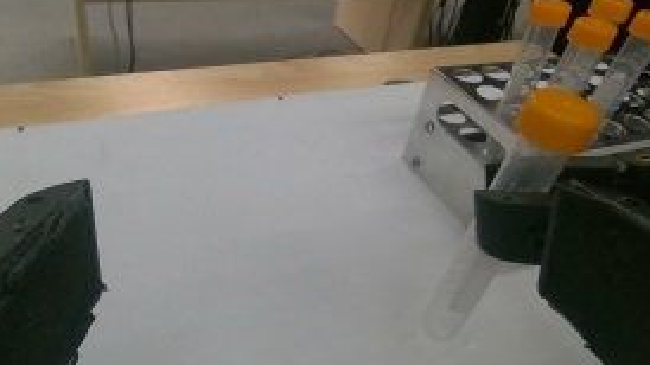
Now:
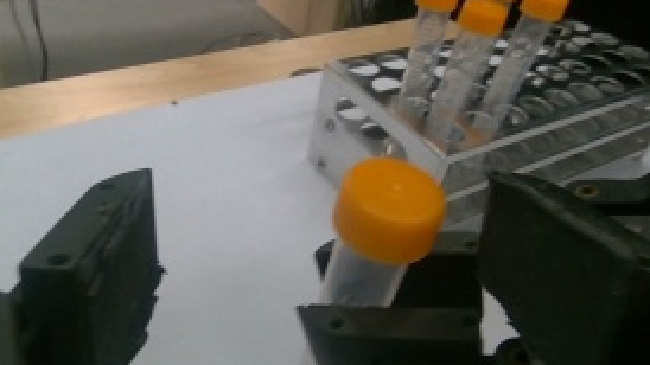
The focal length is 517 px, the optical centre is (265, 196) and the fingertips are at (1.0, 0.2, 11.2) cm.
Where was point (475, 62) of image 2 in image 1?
[577, 80]
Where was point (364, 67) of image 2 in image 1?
[469, 75]
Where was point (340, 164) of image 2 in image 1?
[435, 163]
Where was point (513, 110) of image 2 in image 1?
[612, 124]
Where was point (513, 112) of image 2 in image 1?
[612, 126]
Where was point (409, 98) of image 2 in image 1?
[510, 106]
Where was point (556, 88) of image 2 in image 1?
out of view
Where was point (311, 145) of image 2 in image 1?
[408, 145]
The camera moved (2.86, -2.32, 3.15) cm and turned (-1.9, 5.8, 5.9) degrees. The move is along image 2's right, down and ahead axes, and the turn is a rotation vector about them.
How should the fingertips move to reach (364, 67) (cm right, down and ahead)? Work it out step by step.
In image 1: (469, 75)
Lens distortion: small
Without the rotation = (469, 75) rotated by (1.9, -5.8, -5.9) degrees = (398, 44)
Parallax in x = 398 - 364 = 34 px
Pixels from centre = 398 - 265 = 133 px
Depth = (focal length * move right - pixels from centre * move ahead) / parallax = (517 * 2.86 - 133 * 3.15) / 34 = (1478.62 - 418.95) / 34 = 1059.67 / 34 = 31.2 cm
Right of the camera = (x - centre x) * depth / focal length = (364 - 265) * 31.2 / 517 = 6.0 cm
Down from the camera = (y - centre y) * depth / focal length = (67 - 196) * 31.2 / 517 = -7.8 cm
From the fingertips = (right, down, depth) - fingertips = (6.0, -7.8, 31.2) - (1.0, 0.2, 11.2) = (5.0, -8.0, 20.0) cm
Between the fingers? no
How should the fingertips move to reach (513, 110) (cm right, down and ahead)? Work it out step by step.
In image 1: (612, 124)
Lens distortion: small
Without the rotation = (612, 124) rotated by (1.9, -5.8, -5.9) degrees = (533, 80)
Parallax in y = 80 - 110 = -30 px
Pixels from centre = 80 - 196 = -116 px
Depth = (focal length * move down - pixels from centre * move ahead) / parallax = (517 * (-2.32) - (-116) * 3.15) / (-30) = (-1199.44 - (-365.4)) / (-30) = -834.04 / (-30) = 27.8 cm
Right of the camera: about 13.5 cm
Down from the camera: about -4.7 cm
From the fingertips = (right, down, depth) - fingertips = (13.5, -4.7, 27.8) - (1.0, 0.2, 11.2) = (12.5, -4.9, 16.6) cm
Between the fingers? no
